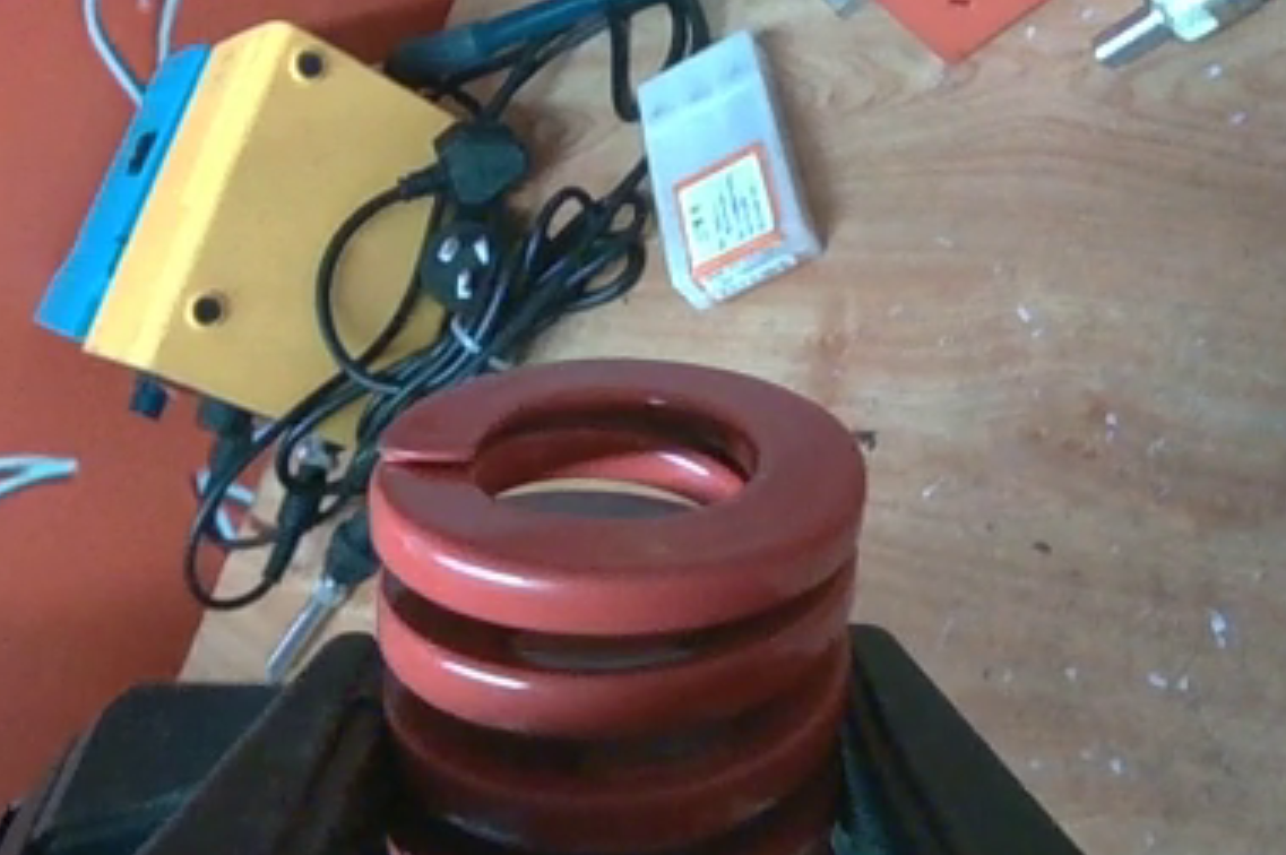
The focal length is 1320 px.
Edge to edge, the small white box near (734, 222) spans 0.05 m.
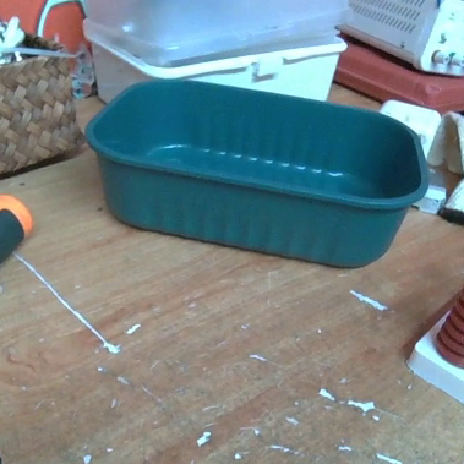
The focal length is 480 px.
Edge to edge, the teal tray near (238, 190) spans 0.22 m.
